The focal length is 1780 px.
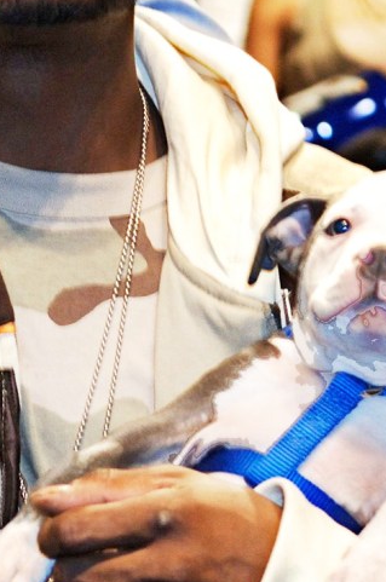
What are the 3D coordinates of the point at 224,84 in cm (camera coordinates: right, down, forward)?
(4, -27, 232)

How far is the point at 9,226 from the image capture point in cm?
214

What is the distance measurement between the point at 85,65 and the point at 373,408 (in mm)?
626

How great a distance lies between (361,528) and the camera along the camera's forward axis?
1773 millimetres

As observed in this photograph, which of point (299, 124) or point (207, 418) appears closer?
point (207, 418)

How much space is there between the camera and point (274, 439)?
1807mm

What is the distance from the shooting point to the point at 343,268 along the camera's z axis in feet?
5.49

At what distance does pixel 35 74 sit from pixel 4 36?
9cm

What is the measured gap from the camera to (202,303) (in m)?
2.02

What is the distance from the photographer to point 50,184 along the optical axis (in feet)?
7.11

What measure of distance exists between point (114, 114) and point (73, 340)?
1.06 feet

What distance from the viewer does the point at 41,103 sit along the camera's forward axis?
2.17 meters

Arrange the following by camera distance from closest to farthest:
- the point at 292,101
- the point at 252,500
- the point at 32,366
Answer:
the point at 252,500, the point at 32,366, the point at 292,101

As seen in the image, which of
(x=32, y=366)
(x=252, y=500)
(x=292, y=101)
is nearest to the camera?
(x=252, y=500)

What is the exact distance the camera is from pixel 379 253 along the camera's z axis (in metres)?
1.65

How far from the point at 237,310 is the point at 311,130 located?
699 millimetres

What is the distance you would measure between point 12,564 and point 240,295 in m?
0.48

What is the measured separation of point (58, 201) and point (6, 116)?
12 centimetres

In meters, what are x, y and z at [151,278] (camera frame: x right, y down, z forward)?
(-0.05, -0.01, 2.12)

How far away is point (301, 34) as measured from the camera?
156 inches

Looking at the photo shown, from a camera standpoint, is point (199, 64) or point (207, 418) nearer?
point (207, 418)

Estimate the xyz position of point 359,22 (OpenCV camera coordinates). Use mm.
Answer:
(374, -602, 3986)

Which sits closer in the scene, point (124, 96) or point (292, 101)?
point (124, 96)
